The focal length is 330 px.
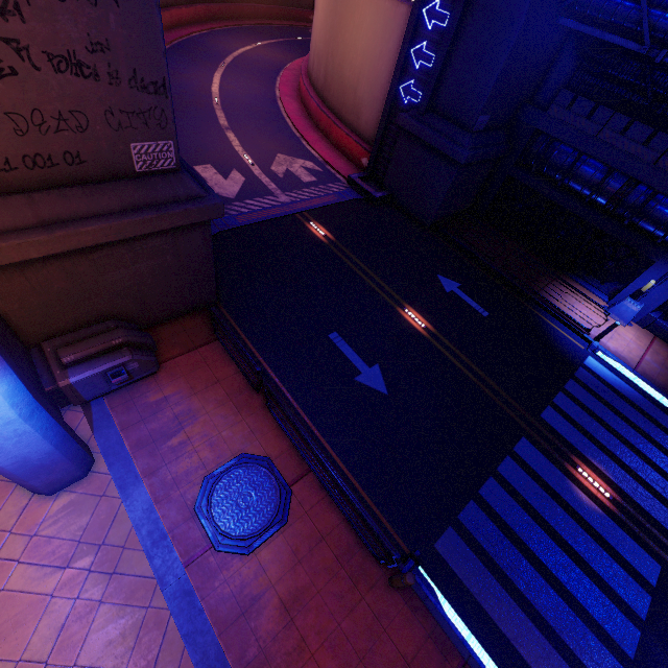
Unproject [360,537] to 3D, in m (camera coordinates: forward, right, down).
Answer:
(7.97, 0.64, 4.85)

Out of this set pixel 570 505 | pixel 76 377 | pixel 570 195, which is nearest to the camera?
pixel 76 377

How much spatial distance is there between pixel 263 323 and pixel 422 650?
9506 millimetres

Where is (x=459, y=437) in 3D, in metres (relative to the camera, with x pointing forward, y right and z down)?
(10.52, 3.96, 3.27)

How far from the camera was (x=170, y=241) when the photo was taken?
29.0ft

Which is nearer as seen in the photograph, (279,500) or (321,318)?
(279,500)

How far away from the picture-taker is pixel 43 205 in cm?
673

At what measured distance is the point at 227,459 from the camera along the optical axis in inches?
334

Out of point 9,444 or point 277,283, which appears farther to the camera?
point 277,283

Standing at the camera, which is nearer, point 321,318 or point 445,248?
point 321,318

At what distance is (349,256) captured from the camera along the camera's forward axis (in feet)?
50.0

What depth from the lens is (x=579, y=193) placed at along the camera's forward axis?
54.7 ft

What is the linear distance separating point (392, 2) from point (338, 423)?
1990 centimetres

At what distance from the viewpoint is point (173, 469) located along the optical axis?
8086mm

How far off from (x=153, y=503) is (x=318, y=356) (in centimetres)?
604

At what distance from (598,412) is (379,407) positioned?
8633mm

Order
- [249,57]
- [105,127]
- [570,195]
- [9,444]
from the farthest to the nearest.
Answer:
1. [249,57]
2. [570,195]
3. [105,127]
4. [9,444]

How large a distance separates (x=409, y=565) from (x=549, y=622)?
3.61 metres

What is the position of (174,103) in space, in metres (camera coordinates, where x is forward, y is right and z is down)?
(21.56, -10.28, -14.86)

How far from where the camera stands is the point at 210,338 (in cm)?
1065

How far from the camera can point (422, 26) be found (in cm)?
1492

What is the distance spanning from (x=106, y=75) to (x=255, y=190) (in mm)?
11227

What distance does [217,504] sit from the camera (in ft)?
25.3
